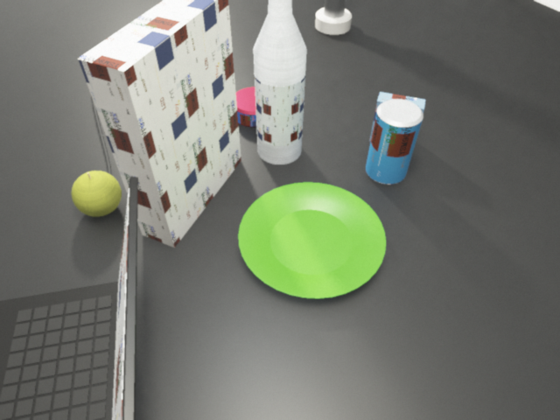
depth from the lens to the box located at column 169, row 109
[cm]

I'd estimate 50.5 centimeters.

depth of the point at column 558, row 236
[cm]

I'd estimate 64.0 centimeters.

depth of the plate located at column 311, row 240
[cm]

I'd estimate 62.9 centimeters.

